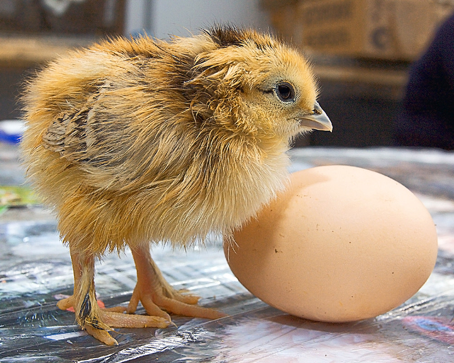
**Question:** Work out how far pixel <246, 97> is from the camera's viewpoint.
A: 4 inches
B: 8 inches
**Answer:** B

**Question:** Is the eggshell in excess of 3 inches from the lens?
A: No
B: Yes
**Answer:** B

**Question:** Estimate how far from the lens pixel <204, 93> is.
A: 4 inches
B: 8 inches
**Answer:** B

**Question:** Looking at this photo, what's the depth of pixel <258, 72>?
A: 17 inches
B: 4 inches
C: 37 inches
D: 8 inches
**Answer:** D

**Question:** Compute the depth of pixel <134, 167> in camera coordinates.
A: 13 inches
B: 8 inches
**Answer:** B

**Question:** What's the straight distance from pixel <246, 97> over to the eggshell seen at <337, 247>?
A: 2 inches
B: 8 inches
C: 4 inches
D: 1 inch
**Answer:** A

